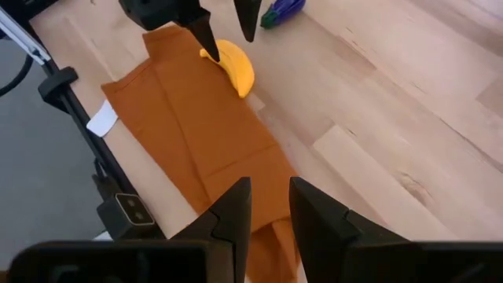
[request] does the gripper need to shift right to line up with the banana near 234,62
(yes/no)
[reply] No
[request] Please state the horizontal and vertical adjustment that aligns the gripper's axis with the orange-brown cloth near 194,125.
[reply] 84 mm to the left; 39 mm down
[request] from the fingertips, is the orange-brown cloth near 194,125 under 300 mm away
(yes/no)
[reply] Yes
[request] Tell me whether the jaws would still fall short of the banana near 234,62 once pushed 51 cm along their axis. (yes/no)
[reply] No
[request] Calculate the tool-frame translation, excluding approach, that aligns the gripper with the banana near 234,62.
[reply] 31 mm to the left; 38 mm up
